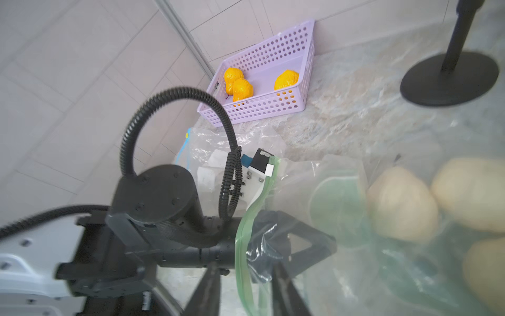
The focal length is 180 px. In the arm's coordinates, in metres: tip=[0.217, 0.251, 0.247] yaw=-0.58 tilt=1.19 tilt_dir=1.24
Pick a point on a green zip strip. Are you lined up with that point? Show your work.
Green zip strip: pixel (243, 246)
Where the gripper would land if lowered vertically: (329, 297)
Error right in the image ≈ -0.043 m
Error up in the image ≈ 0.031 m
Image right, in the arm's axes = (cos(yaw), sin(yaw)) = (cos(-0.58), sin(-0.58)) = (0.836, -0.548)
Image up, in the arm's axes = (-sin(yaw), cos(yaw)) = (0.548, 0.836)
Move = error right × image right + error up × image up = -0.043 × (0.836, -0.548) + 0.031 × (0.548, 0.836) = (-0.019, 0.049) m
Goal = tip + move = (0.217, 0.251) + (-0.019, 0.049) = (0.198, 0.300) m
Distance to move = √((-0.019)² + 0.049²) = 0.053 m
Lined up (within 0.02 m)? 0.053 ≥ 0.02, so no
